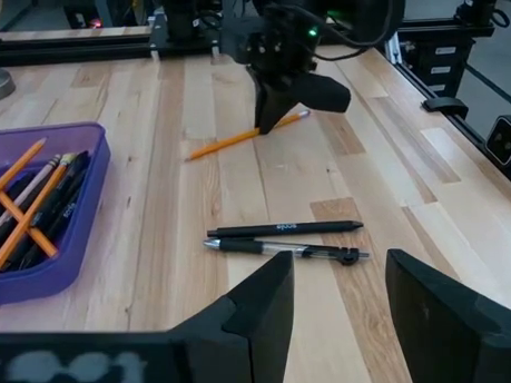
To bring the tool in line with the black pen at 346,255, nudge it right.
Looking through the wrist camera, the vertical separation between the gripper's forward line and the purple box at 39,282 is 9.1cm down.
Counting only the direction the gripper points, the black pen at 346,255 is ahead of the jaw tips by 18.3cm.
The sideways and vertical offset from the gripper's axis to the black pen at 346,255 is 2.0cm right and 9.3cm down.
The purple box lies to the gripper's left.
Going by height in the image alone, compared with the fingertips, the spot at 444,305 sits lower.
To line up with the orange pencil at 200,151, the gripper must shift left.
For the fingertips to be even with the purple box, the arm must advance 13.4cm.
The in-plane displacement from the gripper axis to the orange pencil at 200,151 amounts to 14.2cm left and 3.3cm down.
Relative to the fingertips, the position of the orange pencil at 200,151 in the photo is higher.
